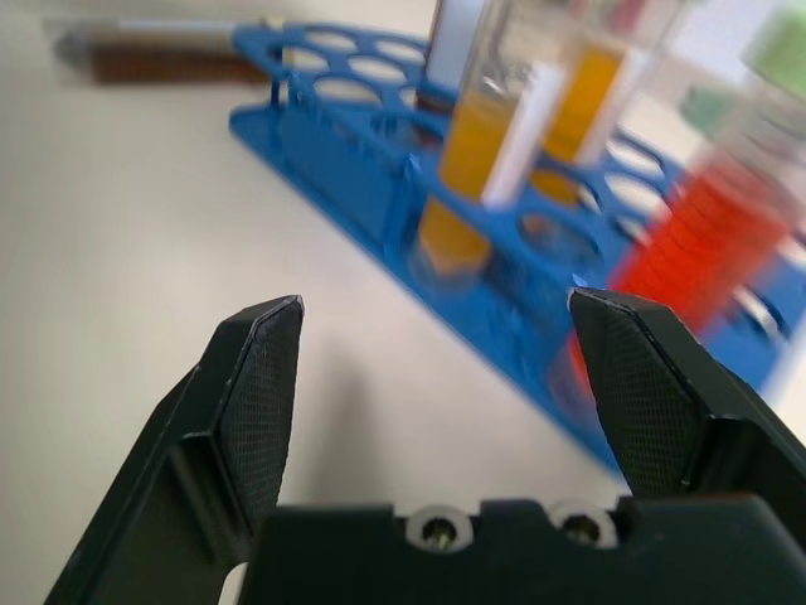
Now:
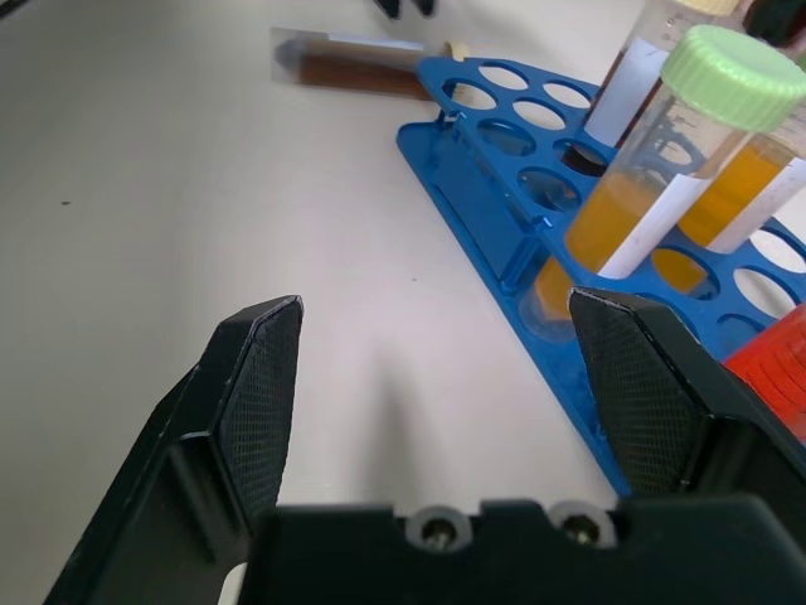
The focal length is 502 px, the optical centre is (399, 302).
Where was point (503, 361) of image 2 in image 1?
[407, 326]
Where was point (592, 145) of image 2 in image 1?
[438, 89]
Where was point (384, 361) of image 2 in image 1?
hidden
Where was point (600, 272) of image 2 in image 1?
[482, 197]
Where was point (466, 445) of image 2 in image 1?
[394, 426]
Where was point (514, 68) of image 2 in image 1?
[339, 30]
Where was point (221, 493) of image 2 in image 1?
on the gripper
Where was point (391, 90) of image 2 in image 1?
[210, 77]
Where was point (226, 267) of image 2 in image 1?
[41, 300]
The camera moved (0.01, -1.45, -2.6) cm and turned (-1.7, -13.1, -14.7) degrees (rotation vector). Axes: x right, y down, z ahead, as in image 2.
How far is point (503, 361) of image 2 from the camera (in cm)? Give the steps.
In image 1: (407, 326)
Lens distortion: small
Without the rotation = (407, 326) rotated by (1.7, 13.1, 14.7) degrees = (518, 328)
Parallax in y = 328 − 361 = -33 px
Pixels from centre = 328 − 302 = 26 px
Depth = (focal length × move down − pixels from centre × move ahead) / parallax = (502 × (-1.45) − 26 × (-2.6)) / (-33) = (-727.9 − (-67.6)) / (-33) = -660.3 / (-33) = 20.0 cm
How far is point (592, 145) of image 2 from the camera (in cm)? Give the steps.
In image 1: (438, 89)
Lens distortion: small
Without the rotation = (438, 89) rotated by (1.7, 13.1, 14.7) degrees = (618, 92)
Parallax in y = 92 − 145 = -53 px
Pixels from centre = 92 − 302 = -210 px
Depth = (focal length × move down − pixels from centre × move ahead) / parallax = (502 × (-1.45) − (-210) × (-2.6)) / (-53) = (-727.9 − 546) / (-53) = -1273.9 / (-53) = 24.0 cm
